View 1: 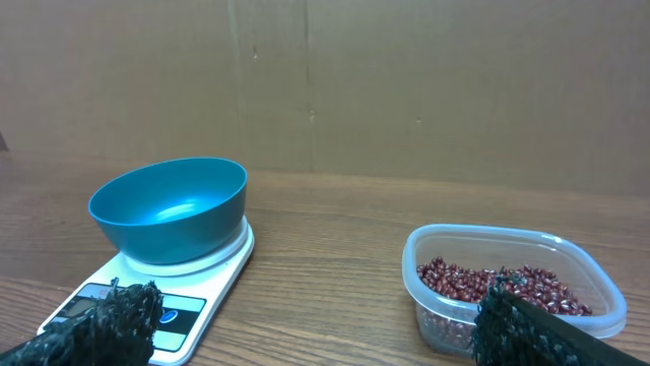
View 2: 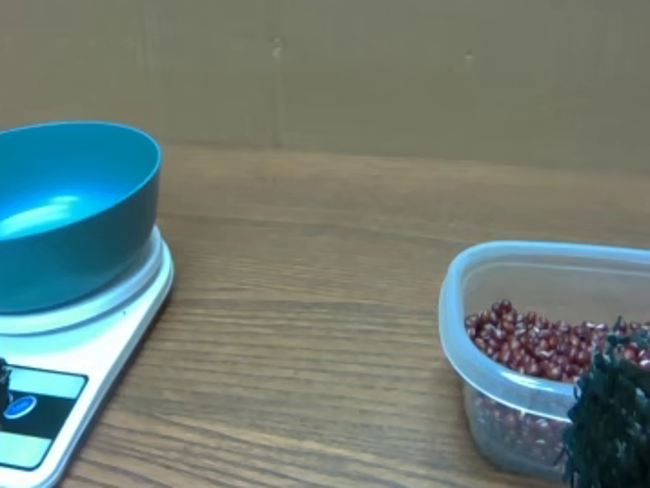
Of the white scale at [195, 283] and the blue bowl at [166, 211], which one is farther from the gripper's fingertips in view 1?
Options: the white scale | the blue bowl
the blue bowl
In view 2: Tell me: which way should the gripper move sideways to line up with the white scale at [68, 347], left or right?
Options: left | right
left
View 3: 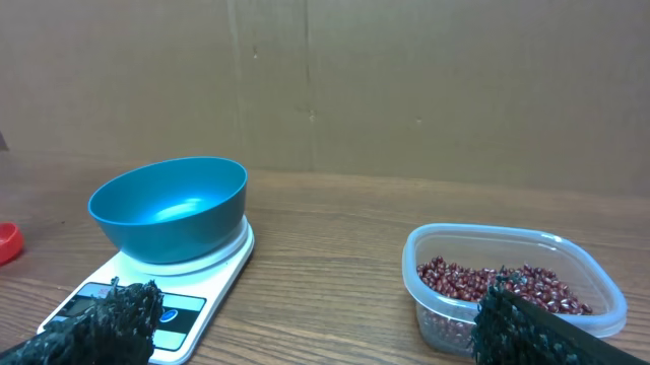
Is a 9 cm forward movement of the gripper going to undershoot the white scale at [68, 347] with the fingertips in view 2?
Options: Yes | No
Yes
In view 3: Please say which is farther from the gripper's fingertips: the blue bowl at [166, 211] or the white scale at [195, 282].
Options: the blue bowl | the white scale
the blue bowl
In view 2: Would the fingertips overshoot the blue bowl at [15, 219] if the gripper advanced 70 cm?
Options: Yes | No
Yes
